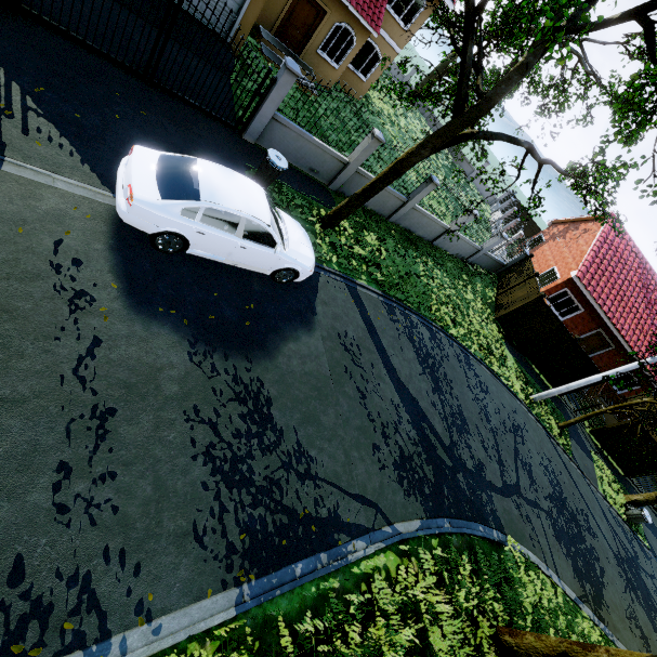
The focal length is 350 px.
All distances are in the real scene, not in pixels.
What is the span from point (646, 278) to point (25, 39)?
1268 inches

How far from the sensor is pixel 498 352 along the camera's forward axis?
55.6 ft

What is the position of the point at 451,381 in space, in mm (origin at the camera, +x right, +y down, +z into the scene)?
(4365, 1864, 12363)

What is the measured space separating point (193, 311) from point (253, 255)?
1.81 m

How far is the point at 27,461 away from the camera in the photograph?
161 inches

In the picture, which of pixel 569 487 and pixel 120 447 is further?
pixel 569 487

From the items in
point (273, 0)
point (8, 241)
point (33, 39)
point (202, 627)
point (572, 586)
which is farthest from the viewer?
point (273, 0)

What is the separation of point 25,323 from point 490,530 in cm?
1151

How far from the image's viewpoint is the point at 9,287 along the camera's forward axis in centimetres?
476

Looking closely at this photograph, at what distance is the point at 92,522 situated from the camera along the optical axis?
4.25 m

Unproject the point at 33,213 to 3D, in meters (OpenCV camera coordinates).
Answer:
(-4.72, -1.84, 5.43)

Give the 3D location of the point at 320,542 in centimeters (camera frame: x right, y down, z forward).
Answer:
(-13, 377, 618)

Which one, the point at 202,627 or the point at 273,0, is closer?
the point at 202,627

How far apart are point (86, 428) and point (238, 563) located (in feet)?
9.54

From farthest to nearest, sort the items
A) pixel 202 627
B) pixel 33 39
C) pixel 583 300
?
pixel 583 300 → pixel 33 39 → pixel 202 627

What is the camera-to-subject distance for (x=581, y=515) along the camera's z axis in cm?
1442

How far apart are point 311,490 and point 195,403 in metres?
2.70

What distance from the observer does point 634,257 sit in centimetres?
2316

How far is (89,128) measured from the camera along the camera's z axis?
683 cm

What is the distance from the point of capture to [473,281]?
770 inches

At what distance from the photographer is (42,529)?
394cm

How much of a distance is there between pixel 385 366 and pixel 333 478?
12.9 feet

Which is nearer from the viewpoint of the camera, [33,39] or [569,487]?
[33,39]
